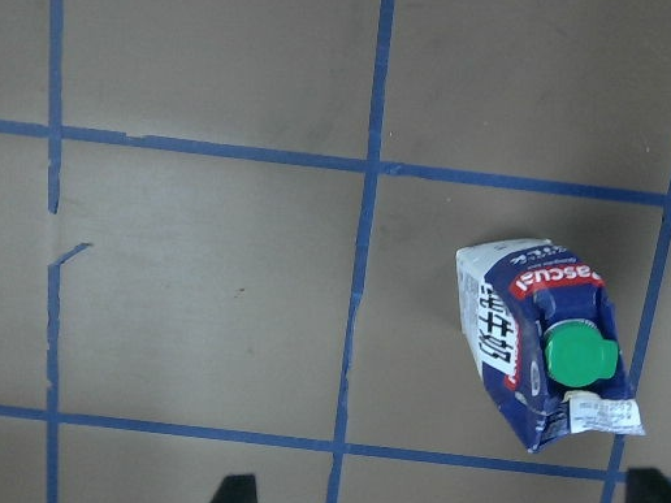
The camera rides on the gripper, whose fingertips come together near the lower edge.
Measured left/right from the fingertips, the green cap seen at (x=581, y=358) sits 8.1 cm right.
